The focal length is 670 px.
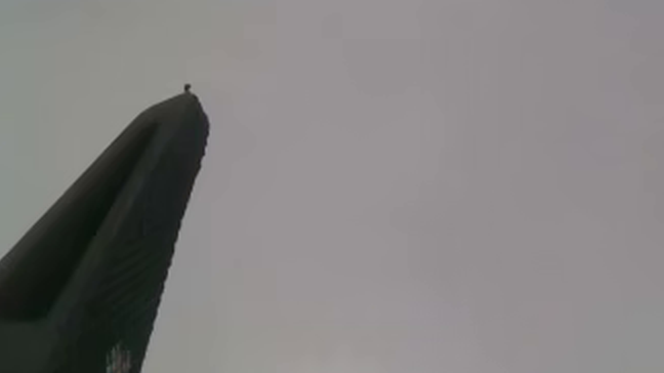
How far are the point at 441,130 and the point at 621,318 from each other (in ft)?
0.399

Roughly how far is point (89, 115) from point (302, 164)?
109 mm

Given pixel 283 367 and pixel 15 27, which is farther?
pixel 15 27

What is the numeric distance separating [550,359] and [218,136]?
0.588ft

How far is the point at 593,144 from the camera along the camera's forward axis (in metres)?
0.311

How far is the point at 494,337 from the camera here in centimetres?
24.6

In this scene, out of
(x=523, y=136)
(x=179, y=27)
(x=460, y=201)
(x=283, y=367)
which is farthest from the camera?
(x=179, y=27)

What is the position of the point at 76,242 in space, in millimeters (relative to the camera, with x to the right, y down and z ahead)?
(-32, 7, 88)

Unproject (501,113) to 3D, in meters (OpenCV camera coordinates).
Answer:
(0.086, -0.037, 0.328)

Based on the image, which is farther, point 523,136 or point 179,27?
point 179,27

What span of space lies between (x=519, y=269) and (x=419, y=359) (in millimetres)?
58

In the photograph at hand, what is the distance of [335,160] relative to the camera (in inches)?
12.14

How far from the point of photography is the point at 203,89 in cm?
34.4

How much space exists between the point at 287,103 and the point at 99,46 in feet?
0.378

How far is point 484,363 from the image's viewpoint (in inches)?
9.40

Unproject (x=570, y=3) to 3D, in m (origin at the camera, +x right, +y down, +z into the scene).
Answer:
(0.149, -0.114, 0.397)

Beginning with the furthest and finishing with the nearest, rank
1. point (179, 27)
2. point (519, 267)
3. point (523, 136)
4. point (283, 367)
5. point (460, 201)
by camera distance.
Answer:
1. point (179, 27)
2. point (523, 136)
3. point (460, 201)
4. point (519, 267)
5. point (283, 367)

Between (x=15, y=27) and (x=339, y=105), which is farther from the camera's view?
(x=15, y=27)

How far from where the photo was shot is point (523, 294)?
257 mm

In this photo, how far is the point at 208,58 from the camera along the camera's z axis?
36.2 cm

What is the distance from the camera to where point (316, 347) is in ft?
0.808

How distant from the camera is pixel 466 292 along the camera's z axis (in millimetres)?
259

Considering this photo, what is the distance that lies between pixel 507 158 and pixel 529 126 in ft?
0.091
